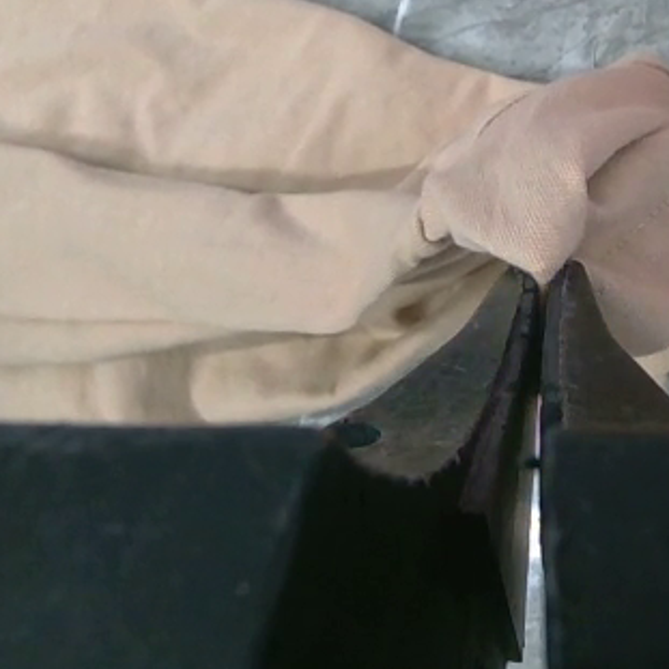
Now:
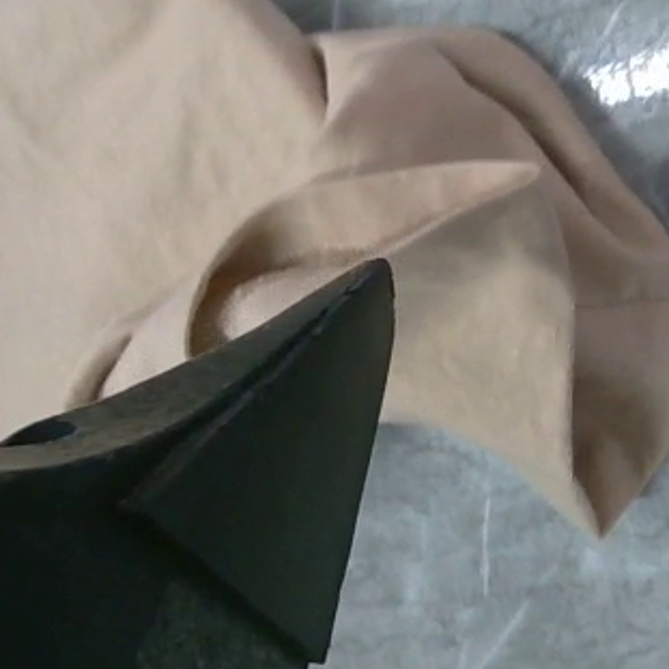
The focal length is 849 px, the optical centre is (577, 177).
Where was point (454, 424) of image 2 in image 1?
moved
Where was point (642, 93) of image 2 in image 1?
hidden
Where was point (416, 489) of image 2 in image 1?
hidden
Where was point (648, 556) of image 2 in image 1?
hidden
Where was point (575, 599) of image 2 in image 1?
hidden
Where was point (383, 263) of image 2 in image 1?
moved
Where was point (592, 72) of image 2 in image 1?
hidden
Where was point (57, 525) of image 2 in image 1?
on the gripper
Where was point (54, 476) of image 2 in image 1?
on the gripper
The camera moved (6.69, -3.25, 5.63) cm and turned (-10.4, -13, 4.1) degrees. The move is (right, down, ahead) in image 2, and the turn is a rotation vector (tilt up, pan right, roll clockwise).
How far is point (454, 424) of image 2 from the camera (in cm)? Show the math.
Same point in image 1: it moved, so can't triangulate
Depth by eye ≈ 18.5 cm
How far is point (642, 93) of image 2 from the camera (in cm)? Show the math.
Same point in image 1: hidden, so can't triangulate
Depth by eye ≈ 20.8 cm
